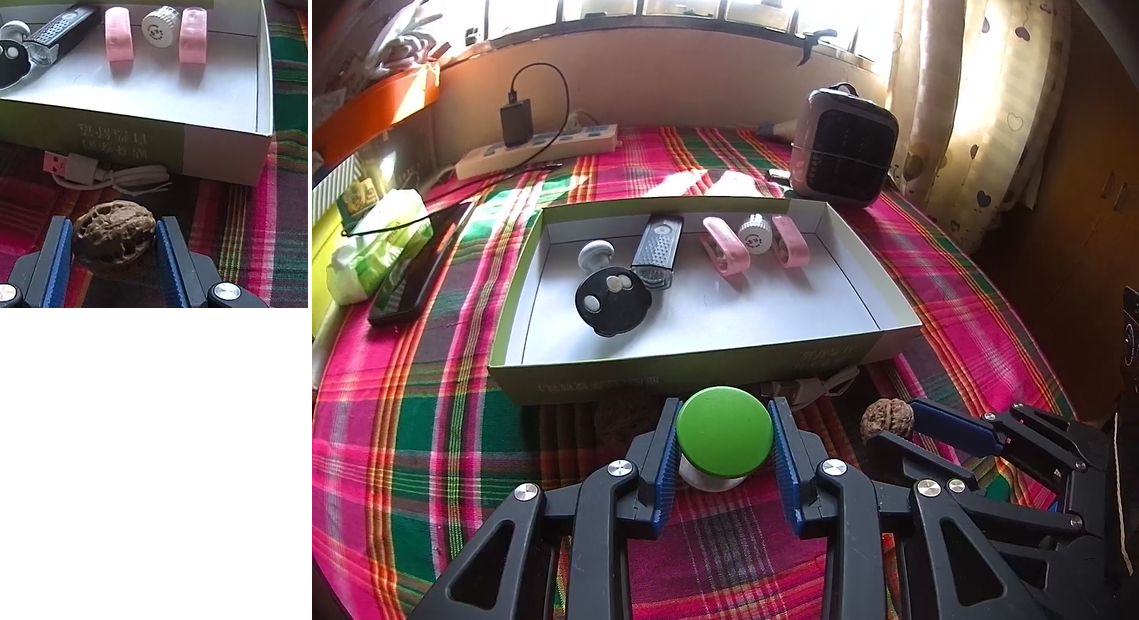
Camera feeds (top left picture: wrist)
If I'm looking through this camera, how far away is the brown walnut at (114, 241) (m)? Round it.
=> 0.11 meters
Let's figure out how wide the brown walnut at (114, 241) is. (Unit: m) Round it.
=> 0.03 meters
